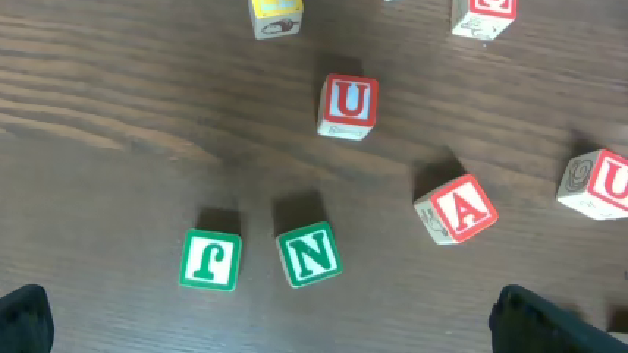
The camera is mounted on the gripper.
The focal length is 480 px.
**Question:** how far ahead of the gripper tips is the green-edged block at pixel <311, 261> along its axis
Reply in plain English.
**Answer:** 132 millimeters in the pointing direction.

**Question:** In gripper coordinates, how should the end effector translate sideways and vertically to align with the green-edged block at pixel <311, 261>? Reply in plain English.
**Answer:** Move 24 millimeters right and 96 millimeters down.

